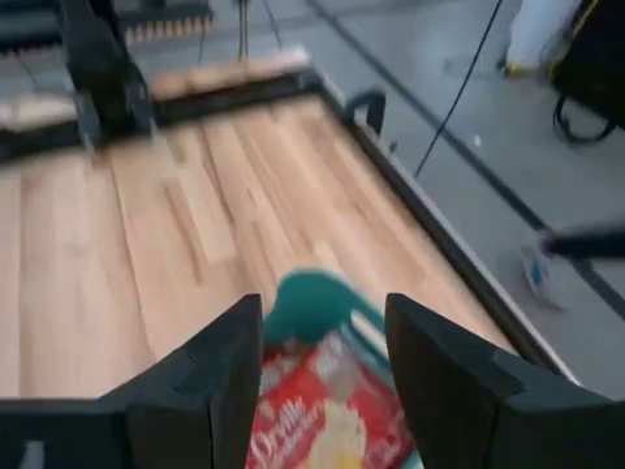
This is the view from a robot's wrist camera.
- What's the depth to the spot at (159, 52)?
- 251.3 cm
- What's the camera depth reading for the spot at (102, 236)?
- 56.2 cm
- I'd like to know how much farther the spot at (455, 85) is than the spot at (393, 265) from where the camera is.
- 191.2 cm
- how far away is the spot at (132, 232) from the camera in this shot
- 57.0 cm
